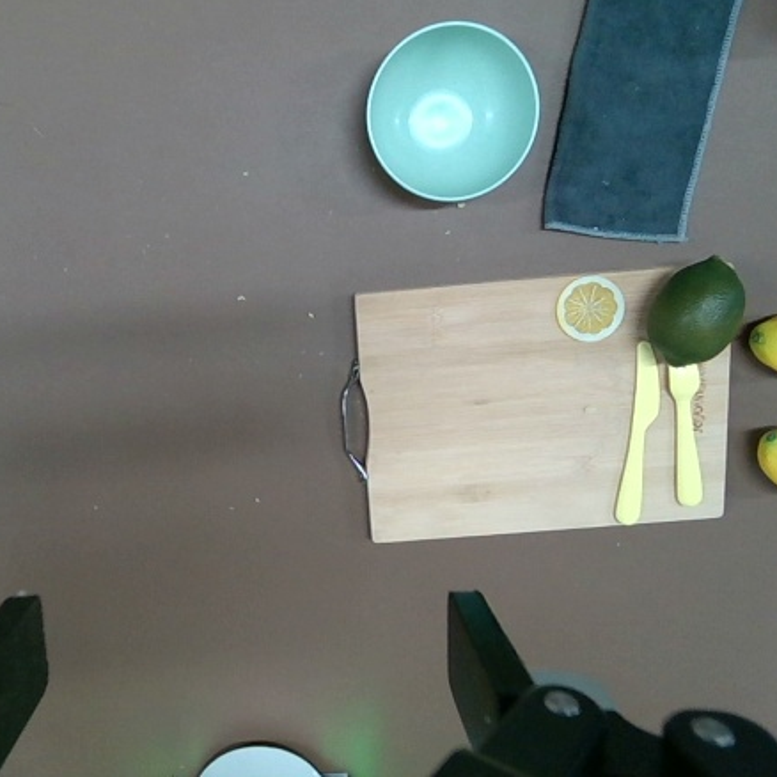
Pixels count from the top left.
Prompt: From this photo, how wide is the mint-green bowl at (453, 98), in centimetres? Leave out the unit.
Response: 13.2

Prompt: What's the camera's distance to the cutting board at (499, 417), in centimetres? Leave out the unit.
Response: 62.1

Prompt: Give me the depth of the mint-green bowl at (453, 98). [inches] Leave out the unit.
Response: 22.2

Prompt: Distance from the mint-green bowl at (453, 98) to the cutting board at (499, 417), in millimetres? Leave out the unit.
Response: 280

